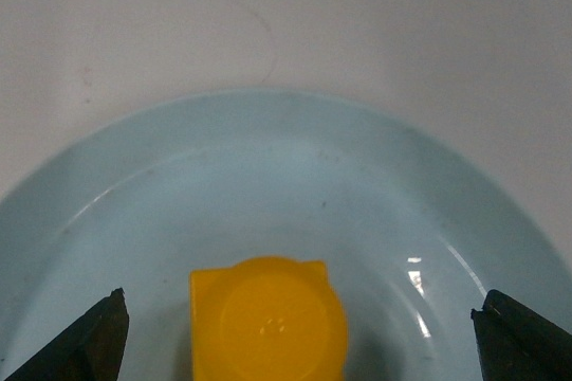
**you're the gripper. is the yellow block @ [270, 361] less than 1 centimetre from your fingertips? Return a boolean.**
false

